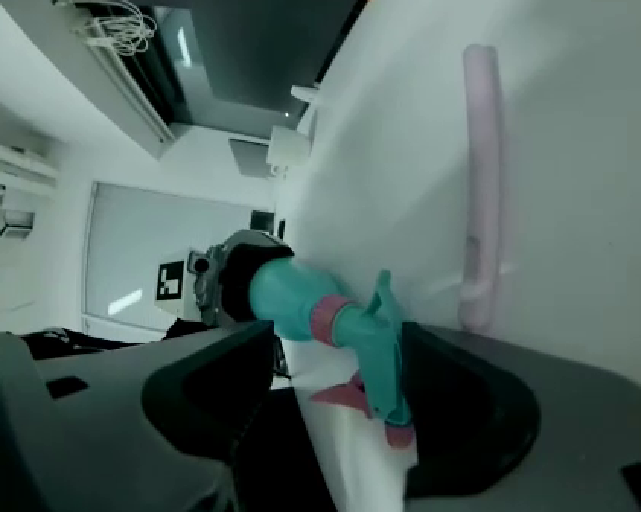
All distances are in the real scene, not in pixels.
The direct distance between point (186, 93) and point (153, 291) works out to one hundred fifty-four centimetres.
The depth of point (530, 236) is six centimetres.
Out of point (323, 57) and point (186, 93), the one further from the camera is point (186, 93).
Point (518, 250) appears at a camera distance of six centimetres.
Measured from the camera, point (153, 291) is one hundred seventy-one centimetres away.
